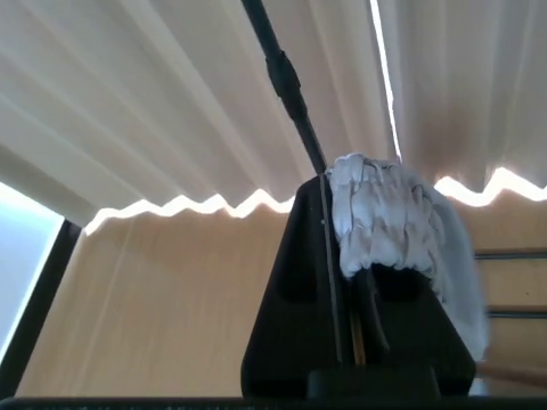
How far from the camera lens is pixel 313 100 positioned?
91.7 centimetres

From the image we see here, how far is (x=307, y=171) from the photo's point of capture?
47.37 inches

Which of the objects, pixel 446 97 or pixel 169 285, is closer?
pixel 446 97

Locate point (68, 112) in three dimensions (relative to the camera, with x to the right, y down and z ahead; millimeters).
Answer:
(-560, -257, 1085)

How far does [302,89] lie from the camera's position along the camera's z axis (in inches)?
34.70

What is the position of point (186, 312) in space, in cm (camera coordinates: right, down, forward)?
(-29.4, 36.7, 131.6)

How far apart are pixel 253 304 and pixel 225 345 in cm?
15.2

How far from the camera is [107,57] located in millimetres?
882

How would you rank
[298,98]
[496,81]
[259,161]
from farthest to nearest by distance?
[259,161] > [496,81] > [298,98]

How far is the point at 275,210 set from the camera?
1.375 m

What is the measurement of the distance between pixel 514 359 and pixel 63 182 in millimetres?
1597

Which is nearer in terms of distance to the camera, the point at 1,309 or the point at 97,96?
the point at 97,96

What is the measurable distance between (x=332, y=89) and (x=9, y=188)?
129.4 centimetres

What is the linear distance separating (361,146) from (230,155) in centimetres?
41.8

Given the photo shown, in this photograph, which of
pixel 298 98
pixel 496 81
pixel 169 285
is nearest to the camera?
pixel 298 98

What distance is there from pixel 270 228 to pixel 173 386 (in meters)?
0.591

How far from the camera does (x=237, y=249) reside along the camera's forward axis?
4.456 feet

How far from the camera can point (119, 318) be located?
1.412 m

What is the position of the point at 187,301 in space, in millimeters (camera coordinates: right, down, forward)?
(-295, 333, 1336)

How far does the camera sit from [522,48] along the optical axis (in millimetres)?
703

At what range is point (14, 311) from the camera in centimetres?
144.6

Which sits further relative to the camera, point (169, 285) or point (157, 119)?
point (169, 285)

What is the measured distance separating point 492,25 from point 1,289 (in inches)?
66.53
